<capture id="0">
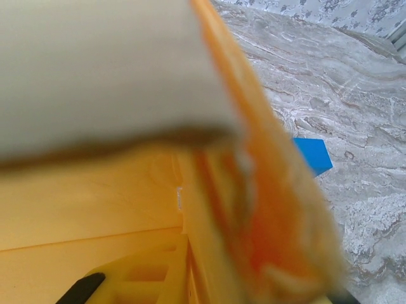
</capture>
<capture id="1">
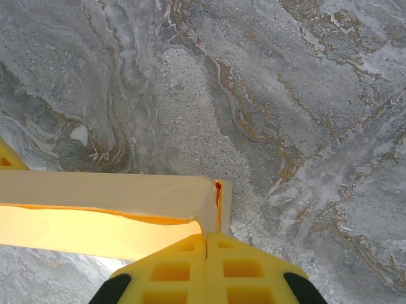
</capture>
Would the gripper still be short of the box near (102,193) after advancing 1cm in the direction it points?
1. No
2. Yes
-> 2
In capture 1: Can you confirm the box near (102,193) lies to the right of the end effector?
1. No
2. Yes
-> 1
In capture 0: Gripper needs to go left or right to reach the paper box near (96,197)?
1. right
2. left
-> 2
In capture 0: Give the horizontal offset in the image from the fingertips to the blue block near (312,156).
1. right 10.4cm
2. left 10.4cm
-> 1
